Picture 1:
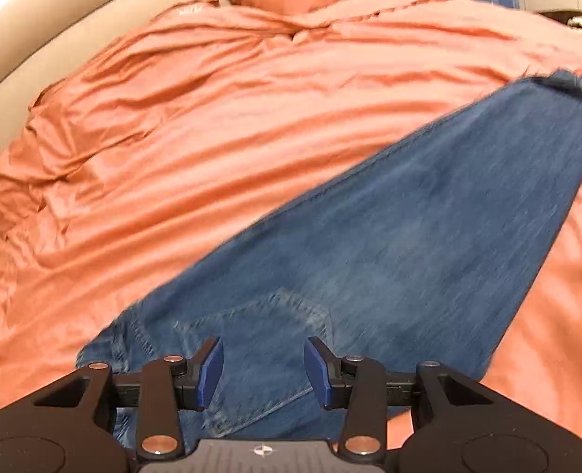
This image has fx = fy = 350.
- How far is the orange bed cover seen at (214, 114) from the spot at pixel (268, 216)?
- about 37.0 centimeters
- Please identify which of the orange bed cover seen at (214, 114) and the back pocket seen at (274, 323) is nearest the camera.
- the back pocket
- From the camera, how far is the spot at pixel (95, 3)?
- about 84.4 centimeters
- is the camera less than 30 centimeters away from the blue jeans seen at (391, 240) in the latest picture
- no
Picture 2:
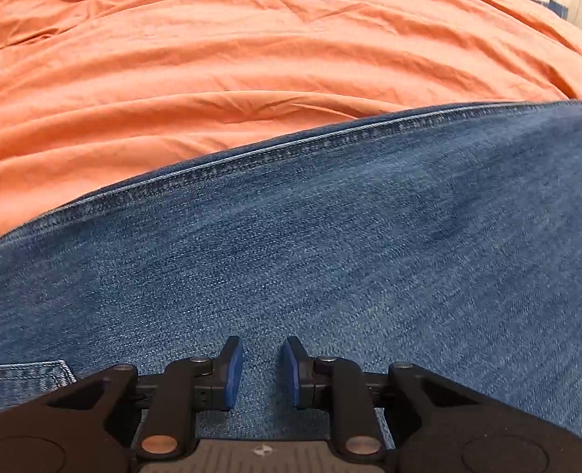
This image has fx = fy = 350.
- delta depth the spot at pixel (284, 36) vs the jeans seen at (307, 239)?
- about 12.2 centimeters
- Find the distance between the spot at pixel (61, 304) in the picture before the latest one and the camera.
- about 42.4 centimeters
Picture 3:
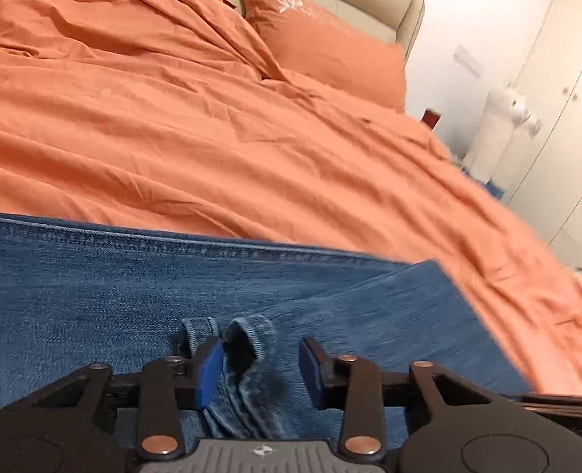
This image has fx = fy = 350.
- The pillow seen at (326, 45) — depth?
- about 94.5 centimeters
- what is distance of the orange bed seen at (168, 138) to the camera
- about 33.0 centimeters
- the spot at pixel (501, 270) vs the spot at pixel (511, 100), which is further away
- the spot at pixel (511, 100)
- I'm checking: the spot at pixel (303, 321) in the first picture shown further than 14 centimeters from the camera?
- yes
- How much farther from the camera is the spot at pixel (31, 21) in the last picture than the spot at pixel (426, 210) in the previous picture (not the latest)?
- 22.9 centimeters
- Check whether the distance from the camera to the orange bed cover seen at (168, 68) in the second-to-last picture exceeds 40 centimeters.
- no
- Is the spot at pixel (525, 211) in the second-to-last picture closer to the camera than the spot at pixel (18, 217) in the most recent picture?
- no
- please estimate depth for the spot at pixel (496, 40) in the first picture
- about 59.5 centimeters
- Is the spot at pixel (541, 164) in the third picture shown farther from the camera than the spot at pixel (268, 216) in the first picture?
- yes
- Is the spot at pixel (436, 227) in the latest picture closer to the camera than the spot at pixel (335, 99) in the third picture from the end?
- yes
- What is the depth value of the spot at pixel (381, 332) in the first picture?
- about 29.2 centimeters
